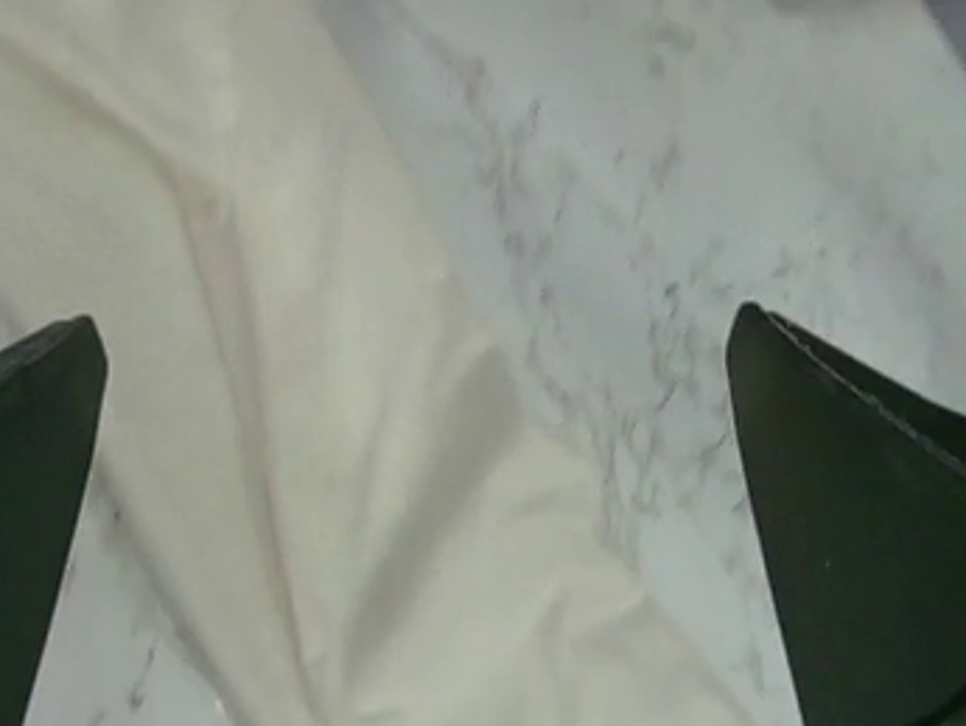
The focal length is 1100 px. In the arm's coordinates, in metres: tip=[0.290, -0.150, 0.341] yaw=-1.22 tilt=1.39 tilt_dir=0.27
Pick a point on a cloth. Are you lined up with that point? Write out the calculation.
Cloth: pixel (147, 141)
Spot straight below the gripper: (84, 628)
Error right in the picture ≈ -0.001 m
Error up in the picture ≈ 0.211 m
Picture right, in the arm's axes = (cos(yaw), sin(yaw)) = (cos(-1.22), sin(-1.22)) = (0.344, -0.939)
Picture up, in the arm's axes = (-sin(yaw), cos(yaw)) = (0.939, 0.344)
Move = error right · picture right + error up · picture up = -0.001 · (0.344, -0.939) + 0.211 · (0.939, 0.344) = (0.198, 0.074) m
Goal = tip + move = (0.290, -0.150) + (0.198, 0.074) = (0.488, -0.076) m
Distance to move = √(0.198² + 0.074²) = 0.211 m
Lined up (within 0.02 m)? 0.211 ≥ 0.02, so no
